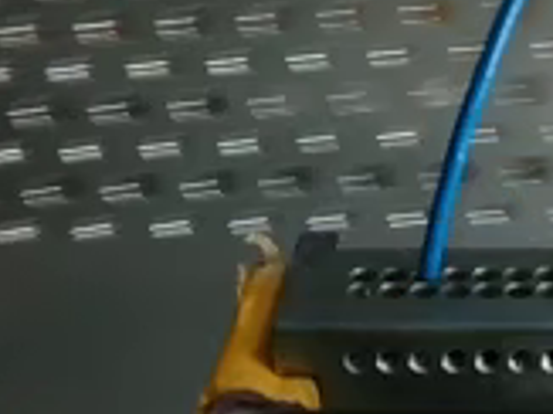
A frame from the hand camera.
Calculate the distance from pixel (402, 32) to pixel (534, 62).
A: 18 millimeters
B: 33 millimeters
B
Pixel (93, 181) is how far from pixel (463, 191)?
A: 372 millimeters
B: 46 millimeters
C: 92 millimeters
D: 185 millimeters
C
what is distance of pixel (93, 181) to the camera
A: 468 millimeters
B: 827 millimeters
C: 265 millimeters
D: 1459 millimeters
C
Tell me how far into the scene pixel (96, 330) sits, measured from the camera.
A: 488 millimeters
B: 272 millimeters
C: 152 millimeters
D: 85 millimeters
B
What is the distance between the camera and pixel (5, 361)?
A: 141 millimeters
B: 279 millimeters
B
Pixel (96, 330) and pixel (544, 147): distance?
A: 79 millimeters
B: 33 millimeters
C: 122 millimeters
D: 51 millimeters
C
